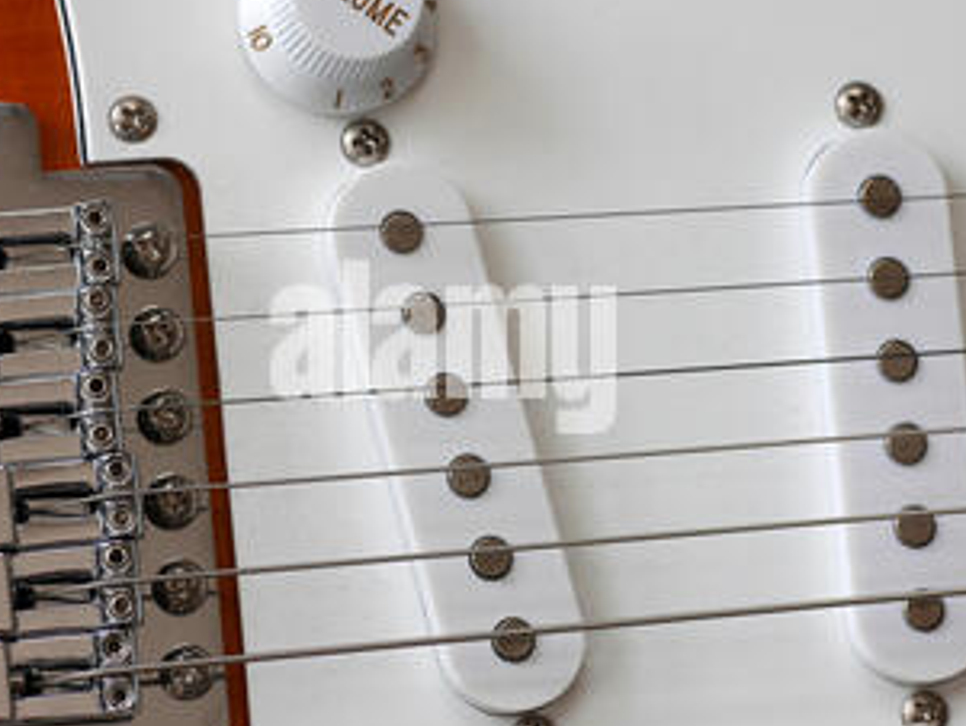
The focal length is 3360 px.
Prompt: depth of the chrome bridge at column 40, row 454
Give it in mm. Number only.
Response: 403

